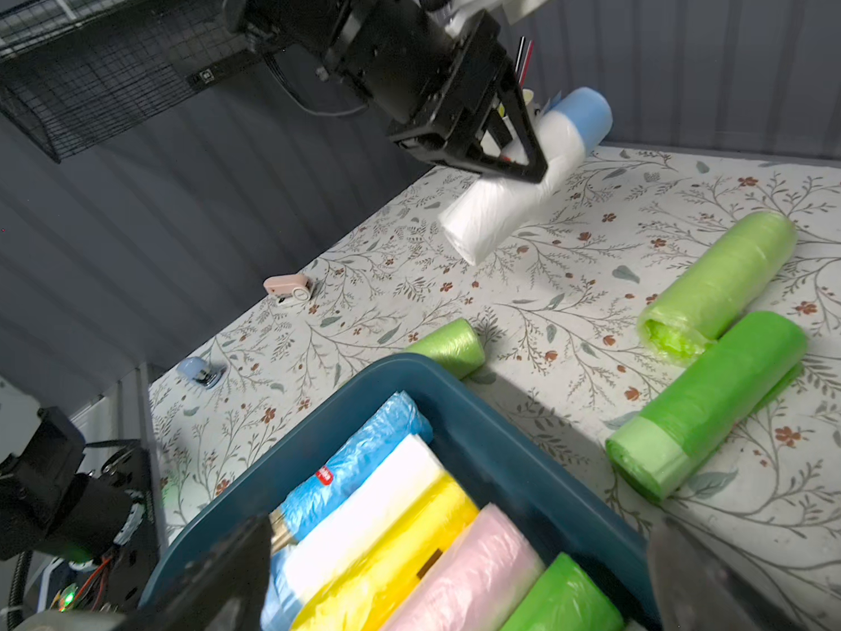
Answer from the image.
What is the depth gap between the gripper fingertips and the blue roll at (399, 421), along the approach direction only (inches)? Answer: 6.8 in
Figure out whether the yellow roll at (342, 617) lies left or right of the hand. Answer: left
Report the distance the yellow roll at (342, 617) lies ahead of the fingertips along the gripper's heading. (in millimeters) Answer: 63 mm
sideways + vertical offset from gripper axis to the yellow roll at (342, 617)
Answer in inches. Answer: 2.8 in to the left, 6.0 in down
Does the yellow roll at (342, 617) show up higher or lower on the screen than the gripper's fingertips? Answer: lower
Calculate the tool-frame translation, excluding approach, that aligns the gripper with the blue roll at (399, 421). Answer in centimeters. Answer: 5.3 cm to the left, 11.1 cm down
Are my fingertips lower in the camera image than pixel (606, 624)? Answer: no
